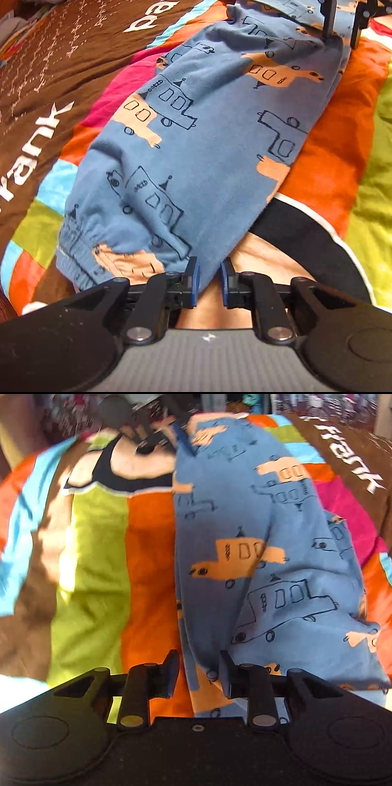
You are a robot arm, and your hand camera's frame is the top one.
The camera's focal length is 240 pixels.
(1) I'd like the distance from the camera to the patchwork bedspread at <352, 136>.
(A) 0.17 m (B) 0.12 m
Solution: (A)
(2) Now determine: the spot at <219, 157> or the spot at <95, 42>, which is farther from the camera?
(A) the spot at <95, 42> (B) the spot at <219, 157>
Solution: (A)
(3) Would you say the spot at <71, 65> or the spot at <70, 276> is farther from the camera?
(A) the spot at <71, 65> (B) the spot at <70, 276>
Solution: (A)
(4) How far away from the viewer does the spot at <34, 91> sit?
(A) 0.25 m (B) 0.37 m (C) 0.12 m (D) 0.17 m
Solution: (B)
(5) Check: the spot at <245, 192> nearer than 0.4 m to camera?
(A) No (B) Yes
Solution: (B)
